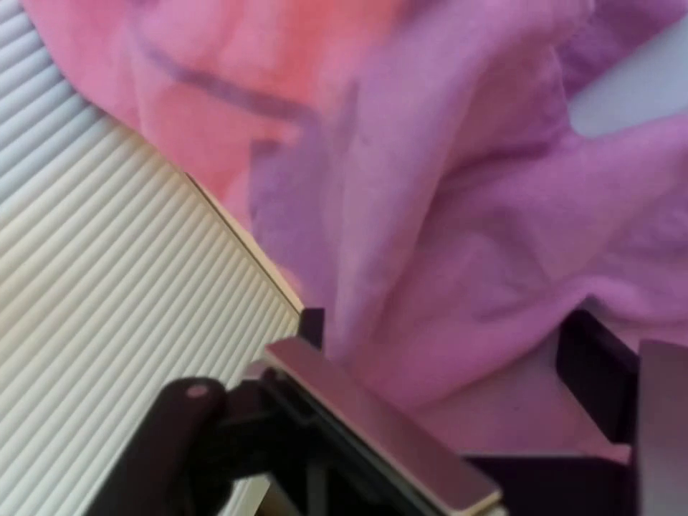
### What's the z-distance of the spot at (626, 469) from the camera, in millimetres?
91 mm

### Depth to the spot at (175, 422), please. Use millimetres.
95 mm

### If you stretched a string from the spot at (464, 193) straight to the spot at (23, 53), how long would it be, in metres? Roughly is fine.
0.17 m

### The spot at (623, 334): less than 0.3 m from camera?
Yes

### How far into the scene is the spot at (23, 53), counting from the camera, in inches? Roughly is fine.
8 in

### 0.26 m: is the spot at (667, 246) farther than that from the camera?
No

